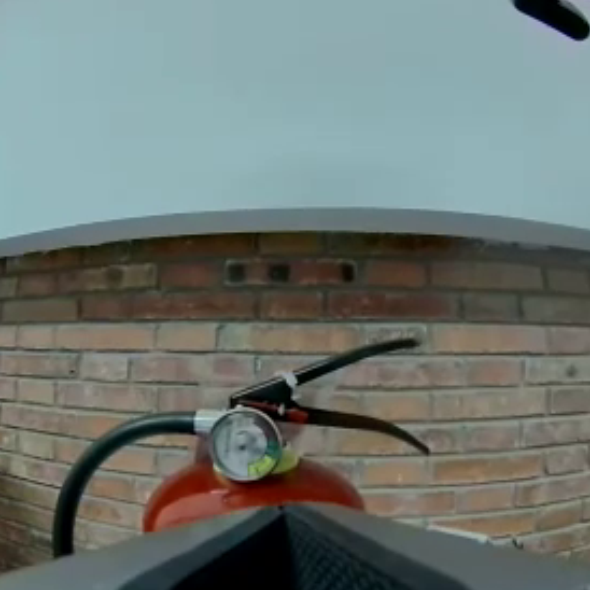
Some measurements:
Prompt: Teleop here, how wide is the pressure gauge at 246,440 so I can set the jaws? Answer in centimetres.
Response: 3.6 centimetres

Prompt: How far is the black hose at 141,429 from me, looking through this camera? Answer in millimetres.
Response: 178 millimetres

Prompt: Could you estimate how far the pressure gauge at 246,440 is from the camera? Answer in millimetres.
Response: 155 millimetres

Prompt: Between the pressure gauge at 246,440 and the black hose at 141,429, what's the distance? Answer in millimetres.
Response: 68 millimetres

